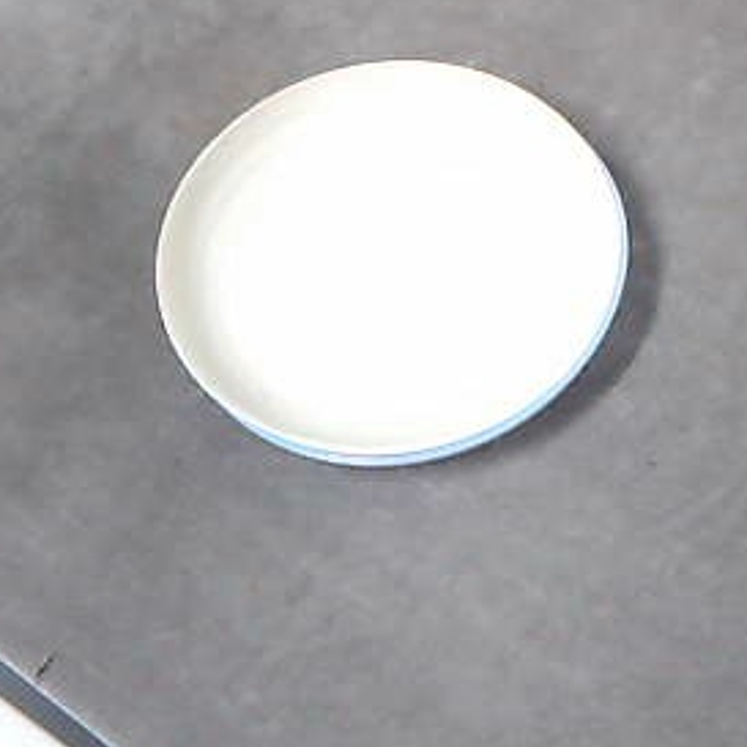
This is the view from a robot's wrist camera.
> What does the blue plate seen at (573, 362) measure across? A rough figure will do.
The width across the blue plate seen at (573, 362) works out to 0.20 metres.
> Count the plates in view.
One plate.
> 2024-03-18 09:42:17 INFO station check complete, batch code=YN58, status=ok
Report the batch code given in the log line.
YN58
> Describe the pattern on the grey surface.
The grey surface has a mottled, cloudy pattern of lighter and darker patches.
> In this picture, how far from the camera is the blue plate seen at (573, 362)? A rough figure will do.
From where the picture was taken, the blue plate seen at (573, 362) is about 0.50 metres away.
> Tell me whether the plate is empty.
Yes, the plate is empty.
